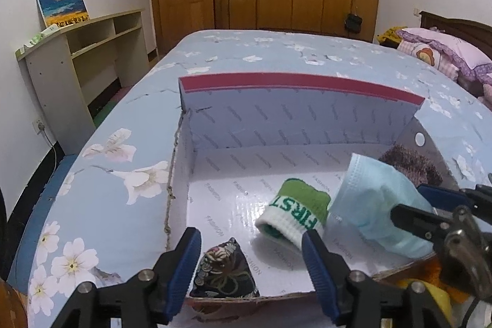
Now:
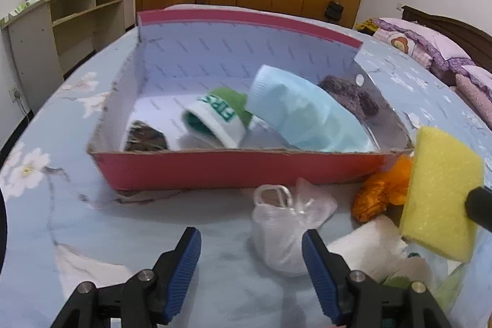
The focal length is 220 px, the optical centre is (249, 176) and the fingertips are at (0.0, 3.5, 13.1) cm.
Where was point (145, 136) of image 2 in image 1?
[226, 268]
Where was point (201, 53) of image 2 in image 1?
[257, 120]
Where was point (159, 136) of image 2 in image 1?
[241, 261]
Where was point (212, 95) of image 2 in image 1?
[290, 199]
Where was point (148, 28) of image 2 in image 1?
[193, 96]
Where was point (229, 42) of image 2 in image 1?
[289, 107]
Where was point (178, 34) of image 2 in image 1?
[230, 101]
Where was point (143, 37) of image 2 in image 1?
[188, 107]
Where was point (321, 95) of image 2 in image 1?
[405, 186]
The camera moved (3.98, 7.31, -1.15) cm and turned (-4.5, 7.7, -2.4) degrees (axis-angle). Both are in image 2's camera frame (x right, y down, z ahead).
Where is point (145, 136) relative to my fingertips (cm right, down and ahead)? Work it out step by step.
Match in image 1: (226, 268)
Lens distortion: too large to triangulate
Depth ~ 14.0 cm
Right of the camera ~ -7.3 cm
Down from the camera ~ -2.8 cm
Offset = (right, down, depth) - fingertips = (-7.3, -2.8, 14.0) - (0.0, 3.5, 13.1) = (-7.3, -6.3, 0.9) cm
Would the fingertips close on that exact spot? no
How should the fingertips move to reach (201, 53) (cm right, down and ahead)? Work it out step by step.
Match in image 1: (257, 120)
Lens distortion: too large to triangulate
Depth ~ 22.6 cm
Right of the camera ~ -5.7 cm
Down from the camera ~ -14.6 cm
Offset = (right, down, depth) - fingertips = (-5.7, -14.6, 22.6) - (0.0, 3.5, 13.1) = (-5.7, -18.1, 9.5) cm
Would the fingertips close on that exact spot? no
